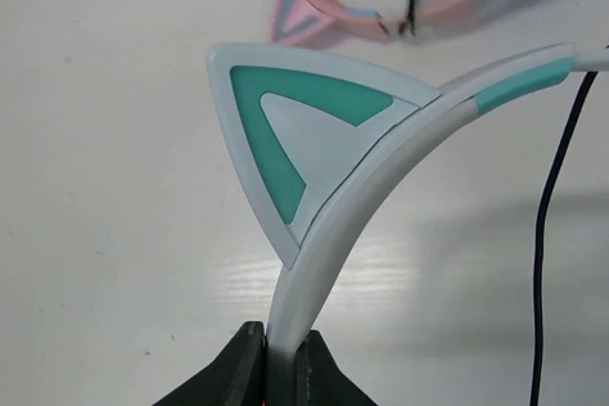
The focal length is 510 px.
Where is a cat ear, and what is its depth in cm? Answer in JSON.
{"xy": [303, 113], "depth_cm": 12.1}
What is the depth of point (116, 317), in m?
0.404
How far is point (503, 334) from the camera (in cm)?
31.9
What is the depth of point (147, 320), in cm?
39.6
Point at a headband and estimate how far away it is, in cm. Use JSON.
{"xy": [308, 10], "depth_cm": 33.7}
